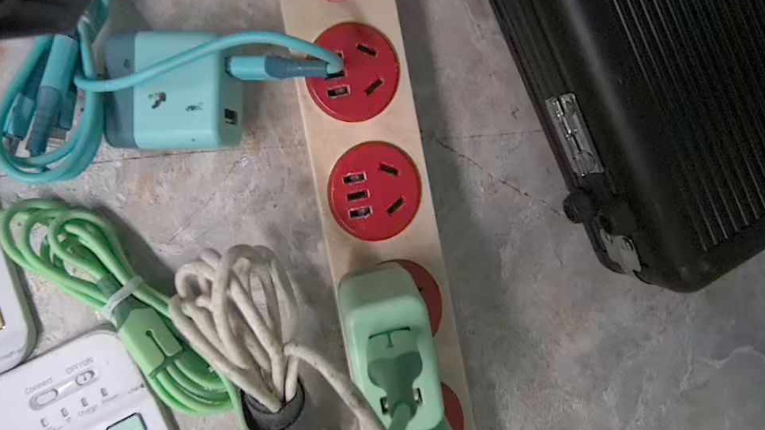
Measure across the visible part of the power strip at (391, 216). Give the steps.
Actual span ≈ 4.5 cm
Edges: (323, 230), (433, 209)
Apparent span = √((433 - 323)² + (230 - 209)²) = 112 px
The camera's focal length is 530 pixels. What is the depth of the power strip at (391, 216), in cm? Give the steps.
Distance = focal length × actual span / apparent span = 530 × 4.5 / 112 = 21.3 cm
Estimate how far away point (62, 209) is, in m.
0.21
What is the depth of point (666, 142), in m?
0.20
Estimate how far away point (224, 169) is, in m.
0.23
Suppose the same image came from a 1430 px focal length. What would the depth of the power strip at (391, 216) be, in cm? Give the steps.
Distance = focal length × actual span / apparent span = 1430 × 4.5 / 112 = 57.5 cm
